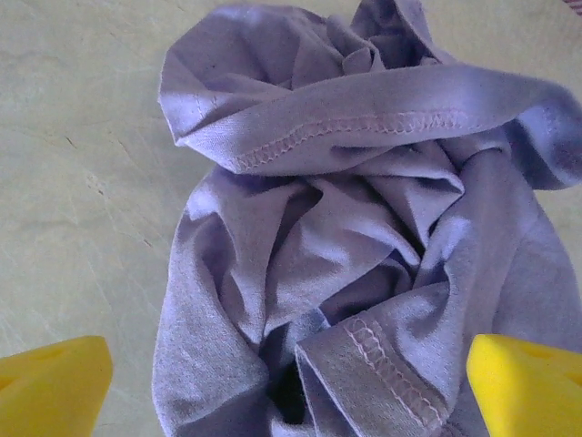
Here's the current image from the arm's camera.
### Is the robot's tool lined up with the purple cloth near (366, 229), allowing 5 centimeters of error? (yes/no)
Yes.

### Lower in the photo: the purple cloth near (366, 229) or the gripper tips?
The gripper tips.

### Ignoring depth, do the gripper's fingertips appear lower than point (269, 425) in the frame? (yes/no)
No.

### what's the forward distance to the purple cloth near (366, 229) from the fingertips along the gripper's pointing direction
3.8 centimeters.

